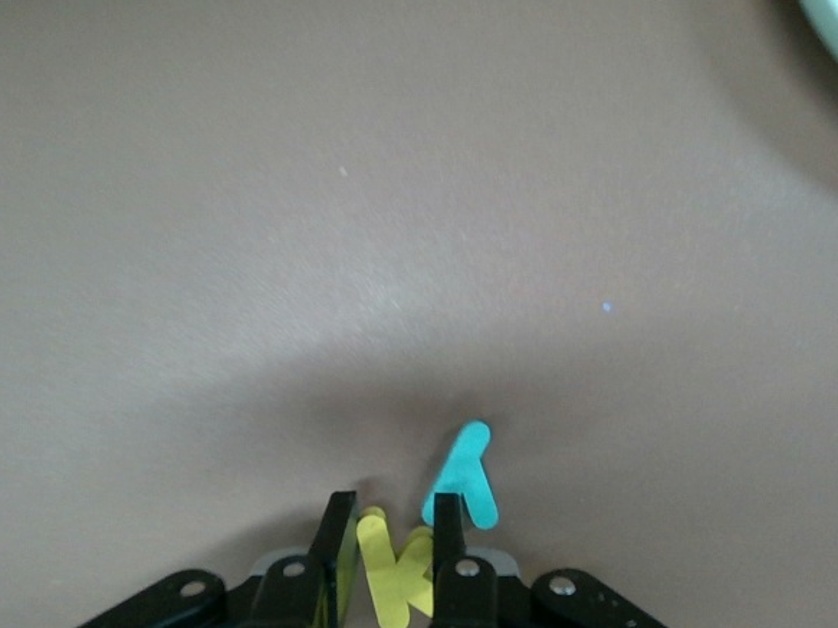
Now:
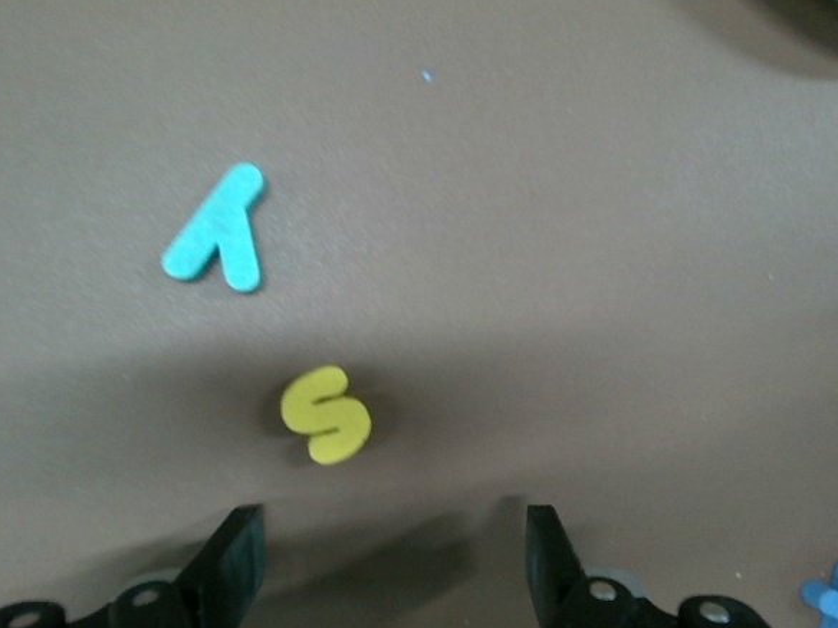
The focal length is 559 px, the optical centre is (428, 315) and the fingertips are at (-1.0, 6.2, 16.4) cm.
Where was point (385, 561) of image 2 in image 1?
out of view
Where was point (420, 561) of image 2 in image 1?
out of view
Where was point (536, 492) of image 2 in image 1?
out of view
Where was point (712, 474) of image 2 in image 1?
out of view
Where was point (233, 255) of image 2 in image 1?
[475, 500]
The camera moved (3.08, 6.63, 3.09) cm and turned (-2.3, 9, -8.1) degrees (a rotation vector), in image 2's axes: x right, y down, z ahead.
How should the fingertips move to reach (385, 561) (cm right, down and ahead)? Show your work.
Match in image 1: out of view, so can't triangulate
Depth by eye ~ 15.8 cm
Right of the camera = (x - centre x) * depth / focal length = (385 - 428) * 15.8 / 559 = -1.2 cm
Down from the camera = (y - centre y) * depth / focal length = (561 - 315) * 15.8 / 559 = 7.0 cm
Offset = (right, down, depth) - fingertips = (-1.2, 7.0, 15.8) - (-1.0, 6.2, 16.4) = (-0.2, 0.8, -0.6) cm
Between the fingers? yes
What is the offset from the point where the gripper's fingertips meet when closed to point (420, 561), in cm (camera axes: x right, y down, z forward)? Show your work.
Match in image 1: out of view, so can't triangulate
Depth by eye ~ 16.1 cm
Right of the camera = (x - centre x) * depth / focal length = (420 - 428) * 16.1 / 559 = -0.2 cm
Down from the camera = (y - centre y) * depth / focal length = (561 - 315) * 16.1 / 559 = 7.1 cm
Offset = (right, down, depth) - fingertips = (-0.2, 7.1, 16.1) - (-1.0, 6.2, 16.4) = (0.8, 0.9, -0.3) cm
Between the fingers? yes
